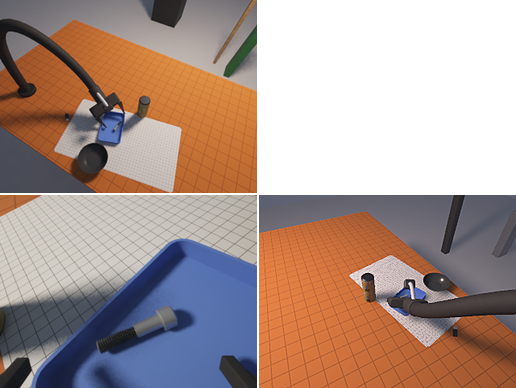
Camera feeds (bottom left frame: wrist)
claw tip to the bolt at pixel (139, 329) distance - 2.5 cm
